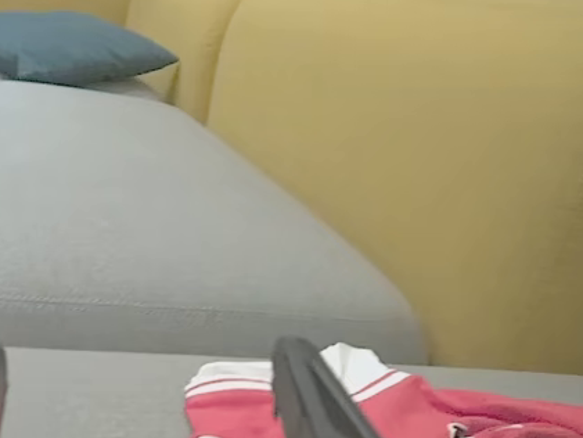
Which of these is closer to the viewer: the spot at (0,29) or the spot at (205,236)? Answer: the spot at (205,236)
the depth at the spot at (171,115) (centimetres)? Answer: about 149.4 centimeters
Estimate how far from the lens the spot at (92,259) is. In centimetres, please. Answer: about 63.0 centimeters
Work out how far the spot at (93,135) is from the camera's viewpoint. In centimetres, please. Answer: about 108.1 centimeters
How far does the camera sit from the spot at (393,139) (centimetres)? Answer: about 94.4 centimeters
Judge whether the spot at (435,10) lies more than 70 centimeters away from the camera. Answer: yep
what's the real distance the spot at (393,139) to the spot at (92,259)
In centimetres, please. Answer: about 46.6 centimeters
